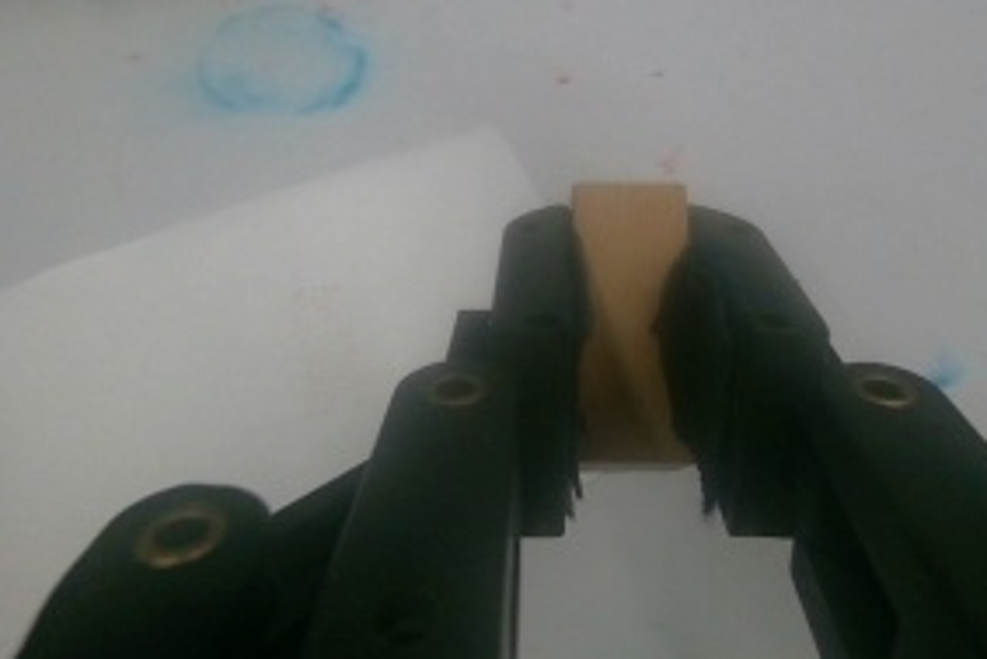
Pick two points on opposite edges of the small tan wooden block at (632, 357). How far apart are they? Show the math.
True size ≈ 3.8 cm
Edge pixels: (630, 182), (634, 464)
Size in pixels = √((634 − 630)² + (464 − 182)²) = 282 px
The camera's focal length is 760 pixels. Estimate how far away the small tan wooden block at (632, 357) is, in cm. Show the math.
Distance = focal length × true size / size in pixels = 760 × 3.8 / 282 = 10.2 cm
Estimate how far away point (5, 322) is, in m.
0.18
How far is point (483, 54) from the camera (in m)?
0.24
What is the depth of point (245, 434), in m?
0.17
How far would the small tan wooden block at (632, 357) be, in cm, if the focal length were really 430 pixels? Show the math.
Distance = focal length × true size / size in pixels = 430 × 3.8 / 282 = 5.8 cm
